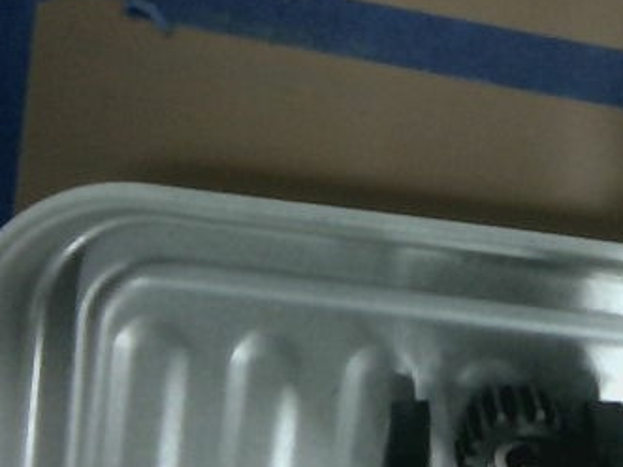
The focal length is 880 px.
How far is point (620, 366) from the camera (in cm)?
15.8
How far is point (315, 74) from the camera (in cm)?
15.1
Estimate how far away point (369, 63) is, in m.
0.151
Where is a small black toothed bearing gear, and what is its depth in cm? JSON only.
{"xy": [514, 452], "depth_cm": 14.8}
